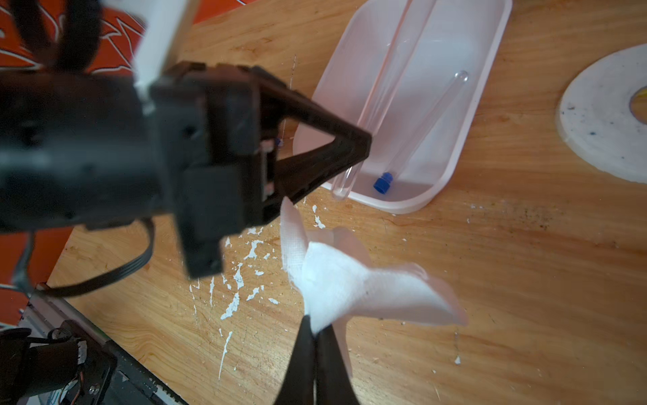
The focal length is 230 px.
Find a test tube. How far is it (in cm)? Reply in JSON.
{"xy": [396, 165], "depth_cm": 26.4}
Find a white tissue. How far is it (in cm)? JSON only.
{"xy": [313, 252], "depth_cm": 8.9}
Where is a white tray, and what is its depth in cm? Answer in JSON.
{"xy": [463, 31], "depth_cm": 26.6}
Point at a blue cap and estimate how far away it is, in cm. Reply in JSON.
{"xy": [382, 183], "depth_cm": 25.6}
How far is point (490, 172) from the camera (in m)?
0.227
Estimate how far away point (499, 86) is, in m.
0.248
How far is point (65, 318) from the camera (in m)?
0.454
